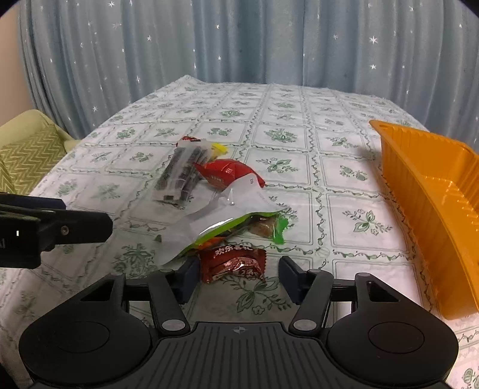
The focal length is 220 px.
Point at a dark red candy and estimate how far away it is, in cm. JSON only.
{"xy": [233, 265], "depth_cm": 15.8}
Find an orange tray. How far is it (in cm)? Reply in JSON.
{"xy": [425, 191], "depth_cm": 13.0}
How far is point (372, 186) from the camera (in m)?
0.236
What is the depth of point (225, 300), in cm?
14.8
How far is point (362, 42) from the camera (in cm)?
51.3
